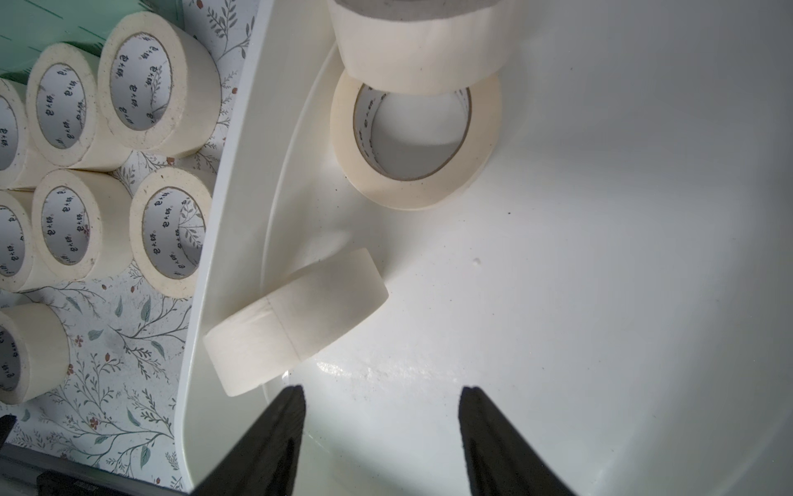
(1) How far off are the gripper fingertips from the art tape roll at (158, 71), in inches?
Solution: 15.3 in
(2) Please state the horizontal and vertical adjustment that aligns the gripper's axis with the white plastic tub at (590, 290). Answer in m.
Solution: right 0.145 m / down 0.028 m
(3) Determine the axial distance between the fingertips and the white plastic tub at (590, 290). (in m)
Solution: 0.102 m
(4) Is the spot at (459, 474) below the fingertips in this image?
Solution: yes
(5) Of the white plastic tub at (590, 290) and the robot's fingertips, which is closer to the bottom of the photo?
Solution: the robot's fingertips
